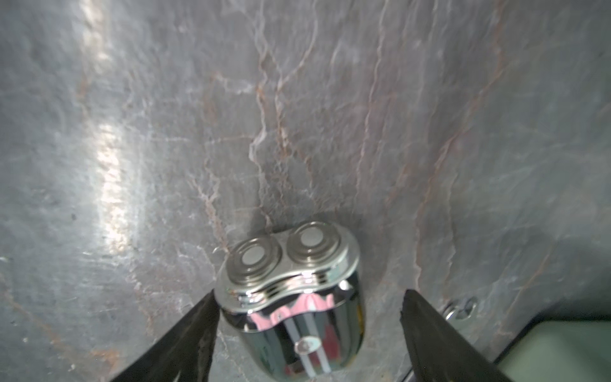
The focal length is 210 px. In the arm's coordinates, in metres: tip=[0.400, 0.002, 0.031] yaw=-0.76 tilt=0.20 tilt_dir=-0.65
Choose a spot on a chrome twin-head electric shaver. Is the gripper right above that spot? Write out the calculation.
Chrome twin-head electric shaver: at (290, 298)
Going straight down, the gripper lands at: (308, 306)
Gap right in the image ~ -0.008 m
Gap up in the image ~ 0.021 m
Image right, in the arm's axes = (cos(yaw), sin(yaw)) = (cos(-0.76), sin(-0.76)) = (0.725, -0.689)
Image up, in the arm's axes = (-sin(yaw), cos(yaw)) = (0.689, 0.725)
Move = gap right * image right + gap up * image up = -0.008 * (0.725, -0.689) + 0.021 * (0.689, 0.725) = (0.009, 0.021) m
New position = tip + move = (0.400, 0.002) + (0.009, 0.021) = (0.409, 0.023) m
Length of the move = sqrt(0.009**2 + 0.021**2) = 0.023 m
Lined up (within 0.02 m)? 0.023 >= 0.02, so no
